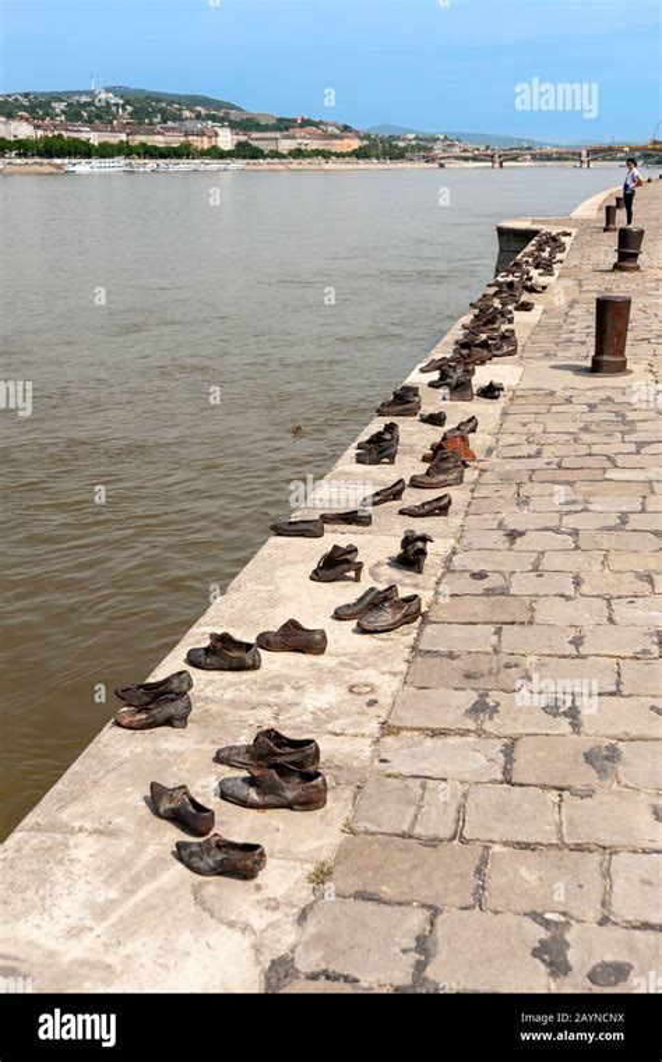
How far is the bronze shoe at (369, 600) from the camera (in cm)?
535.2
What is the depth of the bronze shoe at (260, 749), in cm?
395.3
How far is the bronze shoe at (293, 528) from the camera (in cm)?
662.5
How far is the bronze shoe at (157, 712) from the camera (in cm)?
437.5
